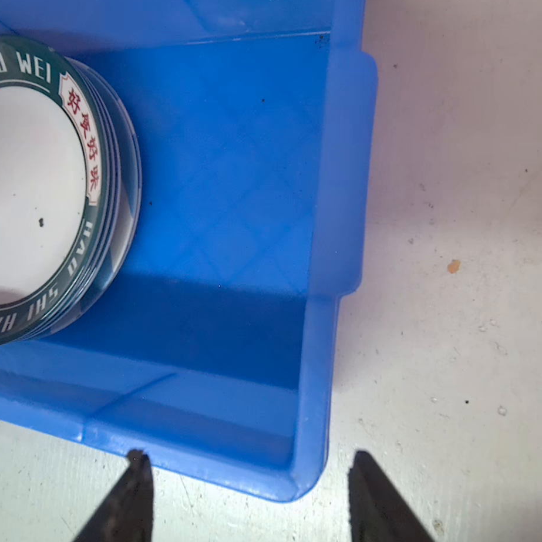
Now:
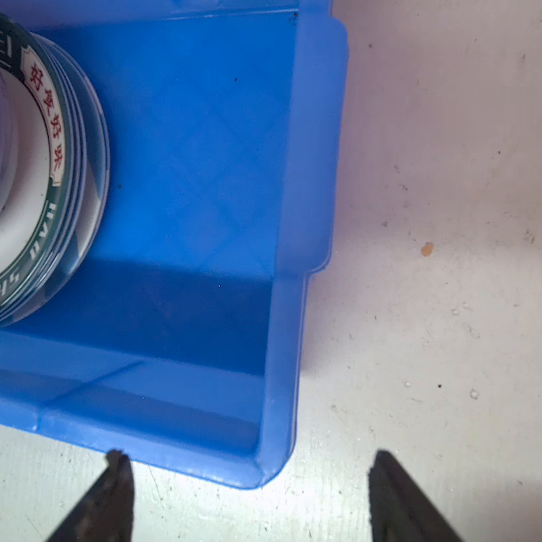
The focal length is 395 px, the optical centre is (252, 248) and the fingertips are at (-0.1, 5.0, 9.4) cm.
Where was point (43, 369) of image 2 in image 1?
[82, 380]
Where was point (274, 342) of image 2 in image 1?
[308, 362]
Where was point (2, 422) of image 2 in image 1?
[49, 432]
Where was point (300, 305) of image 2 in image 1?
[332, 327]
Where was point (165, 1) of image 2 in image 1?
[196, 26]
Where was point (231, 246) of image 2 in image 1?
[260, 263]
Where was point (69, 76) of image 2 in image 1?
[104, 100]
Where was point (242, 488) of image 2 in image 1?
[277, 501]
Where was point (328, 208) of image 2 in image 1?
[358, 234]
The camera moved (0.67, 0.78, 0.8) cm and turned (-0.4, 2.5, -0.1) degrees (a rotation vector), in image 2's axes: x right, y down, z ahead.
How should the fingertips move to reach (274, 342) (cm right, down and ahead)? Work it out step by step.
Same point in image 1: (308, 362)
Lens distortion: small, but non-square pixels can throw off triangulation
Estimated depth ~ 14.7 cm
Right of the camera ~ 0.8 cm
Down from the camera ~ 3.3 cm
Offset = (right, down, depth) - fingertips = (0.8, 3.3, 14.7) - (-0.1, 5.0, 9.4) = (0.9, -1.7, 5.3) cm
Would closing now pinch that exact spot? no
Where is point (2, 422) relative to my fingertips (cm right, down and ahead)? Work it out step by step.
Same point in image 1: (49, 432)
Lens distortion: small
With the camera's turn undone = (49, 432) rotated by (0.4, -2.5, 0.1) degrees = (27, 433)
Shift in x = 27 - 2 = 25 px
Pixels from centre = 27 - 252 = -225 px
Depth = (focal length * move right - pixels from centre * move ahead) / shift = (395 * 0.67 - (-225) * 0.8) / 25 = (264.65 - (-180)) / 25 = 444.65 / 25 = 17.8 cm
Right of the camera ~ -11.3 cm
Down from the camera ~ 7.4 cm
Offset = (right, down, depth) - fingertips = (-11.3, 7.4, 17.8) - (-0.1, 5.0, 9.4) = (-11.2, 2.4, 8.4) cm
Would closing now pinch that exact spot? no
